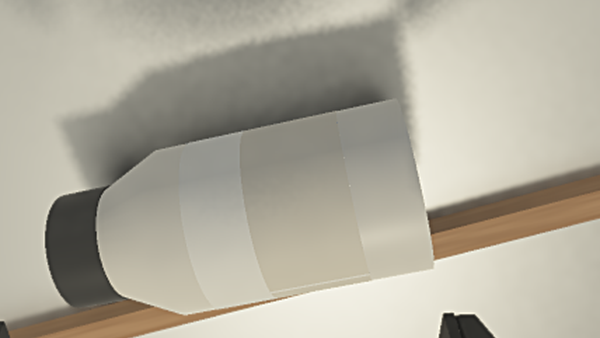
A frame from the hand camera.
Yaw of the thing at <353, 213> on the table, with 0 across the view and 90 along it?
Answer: 13 deg
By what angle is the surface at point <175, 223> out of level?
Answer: 33 deg
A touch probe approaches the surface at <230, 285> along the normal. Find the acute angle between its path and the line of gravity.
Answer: 15 deg
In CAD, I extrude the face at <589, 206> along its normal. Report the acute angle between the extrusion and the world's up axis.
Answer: 0 deg
